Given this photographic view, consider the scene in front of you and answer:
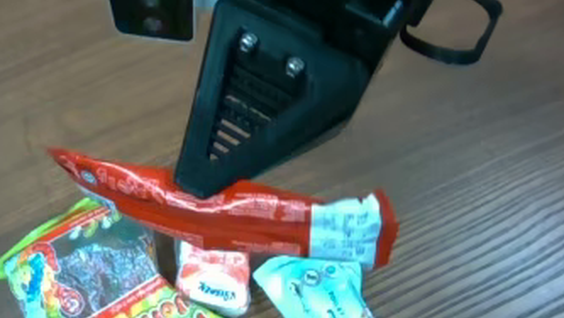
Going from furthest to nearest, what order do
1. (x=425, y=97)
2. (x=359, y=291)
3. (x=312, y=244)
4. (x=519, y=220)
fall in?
1. (x=425, y=97)
2. (x=519, y=220)
3. (x=359, y=291)
4. (x=312, y=244)

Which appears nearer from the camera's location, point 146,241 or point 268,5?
point 268,5

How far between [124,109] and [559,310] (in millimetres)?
390

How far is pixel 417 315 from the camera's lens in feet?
1.430

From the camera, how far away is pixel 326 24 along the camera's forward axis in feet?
0.720

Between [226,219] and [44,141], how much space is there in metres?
0.323

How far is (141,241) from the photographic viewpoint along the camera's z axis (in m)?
0.390

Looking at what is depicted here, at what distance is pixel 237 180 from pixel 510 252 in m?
0.332

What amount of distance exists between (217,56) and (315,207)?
0.072 meters

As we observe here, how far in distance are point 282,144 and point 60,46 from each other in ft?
1.257

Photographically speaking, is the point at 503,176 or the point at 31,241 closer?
the point at 31,241

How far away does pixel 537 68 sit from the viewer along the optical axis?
1.864 feet

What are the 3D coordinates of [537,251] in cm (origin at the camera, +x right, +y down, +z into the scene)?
(20.0, 7.5, 47.6)

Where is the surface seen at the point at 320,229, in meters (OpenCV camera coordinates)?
(0.013, 0.025, 0.199)

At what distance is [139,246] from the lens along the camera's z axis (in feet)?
1.272

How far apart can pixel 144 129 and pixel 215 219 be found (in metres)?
0.298

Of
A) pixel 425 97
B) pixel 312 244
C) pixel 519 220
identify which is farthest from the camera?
pixel 425 97

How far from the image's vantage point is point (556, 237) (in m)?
0.484

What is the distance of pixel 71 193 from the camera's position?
444 mm

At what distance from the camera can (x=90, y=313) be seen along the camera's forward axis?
36.4 centimetres

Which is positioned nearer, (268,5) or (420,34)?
(268,5)

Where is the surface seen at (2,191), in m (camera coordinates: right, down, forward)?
(-0.238, 0.028, 0.436)

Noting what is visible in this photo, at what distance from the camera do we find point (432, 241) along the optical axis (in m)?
0.468
